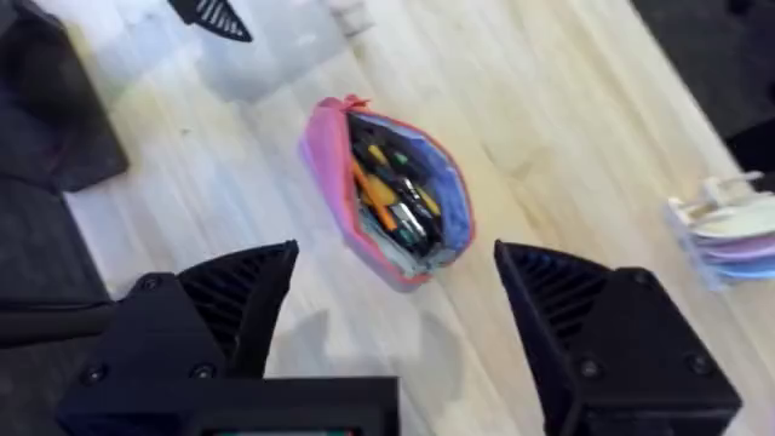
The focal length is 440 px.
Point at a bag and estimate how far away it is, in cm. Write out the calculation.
Location: (340, 119)
Edge pixels: (346, 98), (435, 268)
Size in pixels = sqrt((435 - 346)**2 + (268 - 98)**2) = 192 px
Physical size ~ 20.0 cm
Distance from the camera = focal length * physical size / size in pixels = 440 * 20.0 / 192 = 45.8 cm
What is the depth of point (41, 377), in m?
1.194
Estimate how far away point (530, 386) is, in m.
0.499
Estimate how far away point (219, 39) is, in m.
0.529
